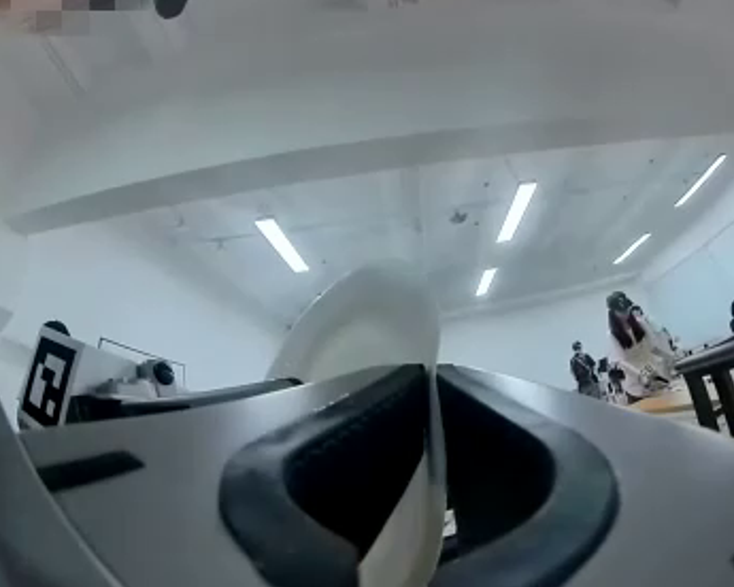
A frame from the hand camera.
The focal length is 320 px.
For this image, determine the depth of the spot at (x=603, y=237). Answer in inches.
221.1 in
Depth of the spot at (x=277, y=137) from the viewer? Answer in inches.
56.2 in
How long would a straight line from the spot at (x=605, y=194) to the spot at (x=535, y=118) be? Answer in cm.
460.2 cm
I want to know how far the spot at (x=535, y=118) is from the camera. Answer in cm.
124.1 cm
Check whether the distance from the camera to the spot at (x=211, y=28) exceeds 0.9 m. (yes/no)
yes
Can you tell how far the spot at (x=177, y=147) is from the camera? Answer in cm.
152.3 cm
